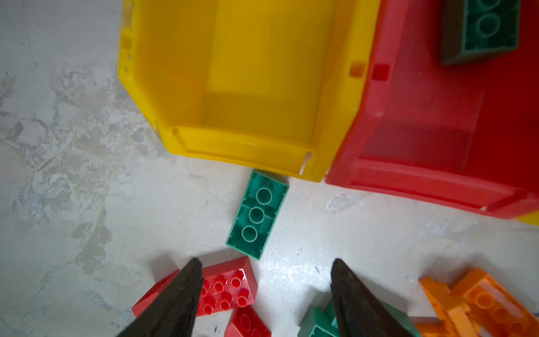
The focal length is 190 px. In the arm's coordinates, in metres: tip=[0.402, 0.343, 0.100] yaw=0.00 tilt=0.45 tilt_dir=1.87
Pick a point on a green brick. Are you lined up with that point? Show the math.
Green brick: pixel (266, 190)
Going straight down, the gripper lands at: (275, 227)
Gap right in the picture ≈ -0.007 m
Gap up in the picture ≈ 0.030 m
Picture right, in the arm's axes = (cos(yaw), sin(yaw)) = (cos(0.00), sin(0.00)) = (1.000, 0.000)
Picture up, in the arm's axes = (-sin(yaw), cos(yaw)) = (0.000, 1.000)
Move = gap right × picture right + gap up × picture up = -0.007 × (1.000, 0.000) + 0.030 × (0.000, 1.000) = (-0.007, 0.030) m
Target = tip + move = (0.402, 0.343) + (-0.007, 0.030) = (0.395, 0.373) m
Distance to move = √((-0.007)² + 0.030²) = 0.031 m
Lined up (within 0.02 m)? 0.031 ≥ 0.02, so no
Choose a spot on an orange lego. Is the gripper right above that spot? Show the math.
Orange lego: pixel (483, 291)
Going straight down, the gripper lands at: (275, 227)
Gap right in the picture ≈ 0.162 m
Gap up in the picture ≈ -0.043 m
Picture right, in the arm's axes = (cos(yaw), sin(yaw)) = (cos(0.00), sin(0.00)) = (1.000, 0.000)
Picture up, in the arm's axes = (-sin(yaw), cos(yaw)) = (0.000, 1.000)
Move = gap right × picture right + gap up × picture up = 0.162 × (1.000, 0.000) + (-0.043) × (0.000, 1.000) = (0.162, -0.043) m
Target = tip + move = (0.402, 0.343) + (0.162, -0.043) = (0.564, 0.300) m
Distance to move = √(0.162² + (-0.043)²) = 0.168 m
Lined up (within 0.02 m)? 0.168 ≥ 0.02, so no
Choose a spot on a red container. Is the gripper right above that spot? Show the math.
Red container: pixel (440, 143)
Going straight down, the gripper lands at: (275, 227)
Gap right in the picture ≈ 0.129 m
Gap up in the picture ≈ 0.065 m
Picture right, in the arm's axes = (cos(yaw), sin(yaw)) = (cos(0.00), sin(0.00)) = (1.000, 0.000)
Picture up, in the arm's axes = (-sin(yaw), cos(yaw)) = (0.000, 1.000)
Move = gap right × picture right + gap up × picture up = 0.129 × (1.000, 0.000) + 0.065 × (0.000, 1.000) = (0.129, 0.065) m
Target = tip + move = (0.402, 0.343) + (0.129, 0.065) = (0.531, 0.408) m
Distance to move = √(0.129² + 0.065²) = 0.144 m
Lined up (within 0.02 m)? 0.144 ≥ 0.02, so no
